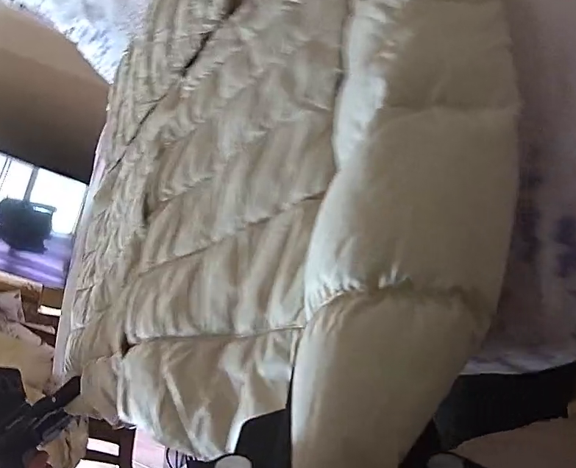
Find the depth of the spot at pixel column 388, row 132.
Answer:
10 cm
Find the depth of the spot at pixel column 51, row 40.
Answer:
85 cm
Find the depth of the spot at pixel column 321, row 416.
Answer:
8 cm
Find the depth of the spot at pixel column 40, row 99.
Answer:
99 cm
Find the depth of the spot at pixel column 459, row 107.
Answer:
11 cm
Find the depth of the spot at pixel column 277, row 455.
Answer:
8 cm
